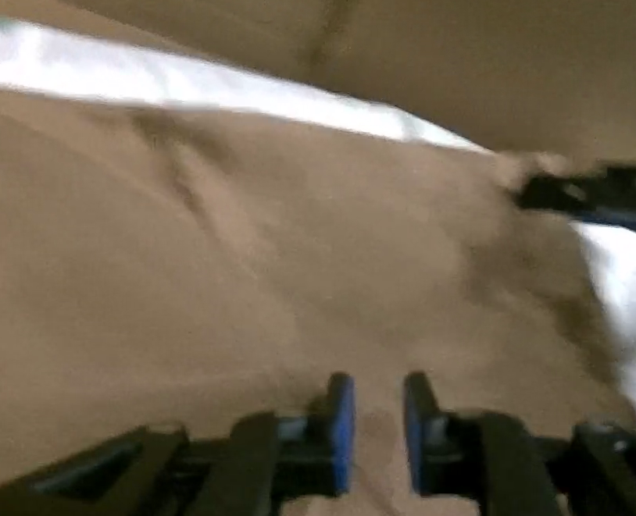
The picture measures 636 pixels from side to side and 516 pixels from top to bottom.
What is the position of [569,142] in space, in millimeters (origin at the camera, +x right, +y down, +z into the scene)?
(140, -66, 303)

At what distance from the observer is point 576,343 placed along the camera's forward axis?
245 millimetres

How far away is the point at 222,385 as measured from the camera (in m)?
0.165

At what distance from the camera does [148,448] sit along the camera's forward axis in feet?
0.294

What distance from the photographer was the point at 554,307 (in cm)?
24.8

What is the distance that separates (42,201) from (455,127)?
219 mm

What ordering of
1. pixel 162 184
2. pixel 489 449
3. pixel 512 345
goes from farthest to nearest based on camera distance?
pixel 512 345 → pixel 162 184 → pixel 489 449

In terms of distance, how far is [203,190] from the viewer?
0.181m

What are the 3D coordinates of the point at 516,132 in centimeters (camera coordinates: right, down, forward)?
(10.8, -6.9, 30.1)

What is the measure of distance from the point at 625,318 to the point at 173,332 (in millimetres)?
229

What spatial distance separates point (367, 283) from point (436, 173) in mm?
64

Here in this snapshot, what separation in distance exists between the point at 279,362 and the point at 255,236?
0.133 ft

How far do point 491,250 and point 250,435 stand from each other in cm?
17.4

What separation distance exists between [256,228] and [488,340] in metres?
0.102

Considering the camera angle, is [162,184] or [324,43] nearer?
[162,184]

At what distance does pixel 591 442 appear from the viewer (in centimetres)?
8.4

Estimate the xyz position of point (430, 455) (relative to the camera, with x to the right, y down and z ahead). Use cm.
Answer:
(2.0, 3.6, 9.9)

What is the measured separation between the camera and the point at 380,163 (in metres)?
0.225

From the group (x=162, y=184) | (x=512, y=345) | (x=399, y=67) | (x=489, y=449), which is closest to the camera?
(x=489, y=449)

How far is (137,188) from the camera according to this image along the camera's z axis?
0.168m

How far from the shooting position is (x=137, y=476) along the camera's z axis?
80 millimetres

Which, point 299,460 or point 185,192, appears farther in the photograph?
point 185,192
